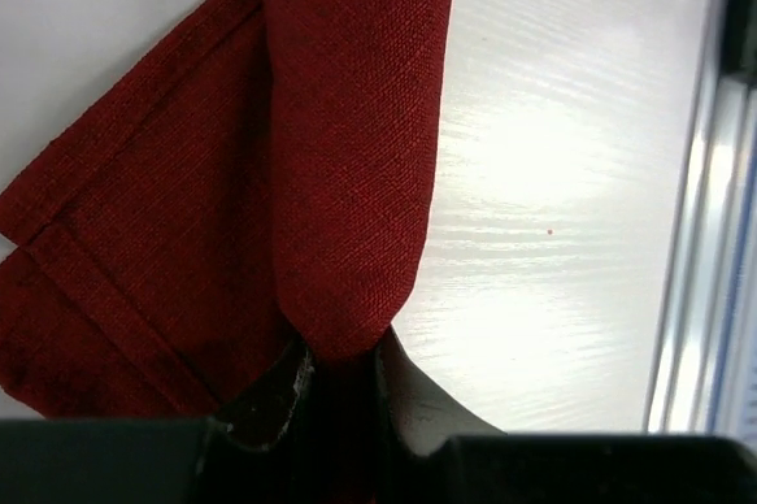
How far in the gripper's pointing direction does the napkin roll at (x=355, y=148) lie beyond the fingertips? Measure in millimetres. Roughly is fine.
Answer: 14 millimeters
If the hand keeps moving straight where it points, how far until the fingertips are level with the rail at (x=705, y=278)?
Options: 161 millimeters | 46 millimeters | 24 millimeters | 86 millimeters
Answer: 86 millimeters
Is the target, the rail at (x=705, y=278), left or right of where the fingers are?
Options: right | left
Answer: right
